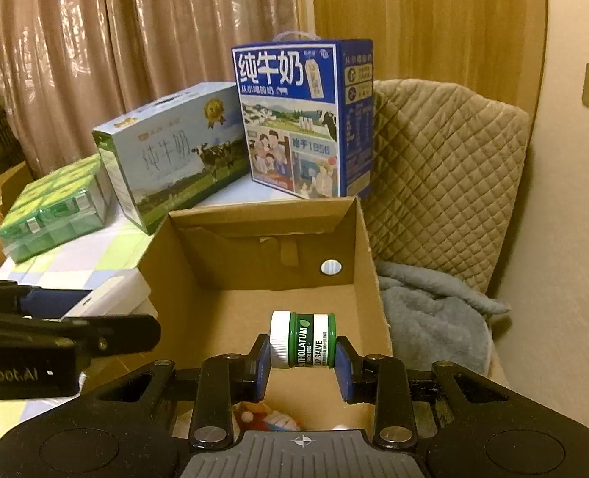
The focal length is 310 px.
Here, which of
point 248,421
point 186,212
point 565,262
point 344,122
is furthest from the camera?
point 565,262

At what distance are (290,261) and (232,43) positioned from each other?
3.918 ft

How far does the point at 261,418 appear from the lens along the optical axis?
236 millimetres

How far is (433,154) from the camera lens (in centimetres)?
55.9

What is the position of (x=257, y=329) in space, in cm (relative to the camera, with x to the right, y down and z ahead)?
(-4.4, 10.5, 35.9)

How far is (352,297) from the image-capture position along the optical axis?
0.38m

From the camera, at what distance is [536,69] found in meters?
0.46

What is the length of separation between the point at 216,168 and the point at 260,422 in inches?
19.18

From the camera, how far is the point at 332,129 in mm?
442

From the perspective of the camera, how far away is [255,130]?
1.820ft

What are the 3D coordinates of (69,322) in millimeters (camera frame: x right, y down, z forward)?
(-89, 30, 99)

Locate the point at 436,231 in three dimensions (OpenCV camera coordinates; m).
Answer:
(0.308, -0.021, 0.646)

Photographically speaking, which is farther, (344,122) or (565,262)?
(565,262)

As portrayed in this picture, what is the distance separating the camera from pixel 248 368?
98mm

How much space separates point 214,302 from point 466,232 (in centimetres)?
55.1

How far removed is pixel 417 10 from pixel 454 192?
0.38m

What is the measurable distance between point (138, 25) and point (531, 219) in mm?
1635

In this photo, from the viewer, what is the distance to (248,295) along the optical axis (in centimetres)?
39.9

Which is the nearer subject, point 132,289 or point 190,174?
point 132,289

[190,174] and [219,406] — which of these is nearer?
[219,406]

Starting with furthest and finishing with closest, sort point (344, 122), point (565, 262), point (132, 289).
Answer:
point (565, 262)
point (344, 122)
point (132, 289)

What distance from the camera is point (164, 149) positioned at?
49.8 cm

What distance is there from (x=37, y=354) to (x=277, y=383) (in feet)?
0.88
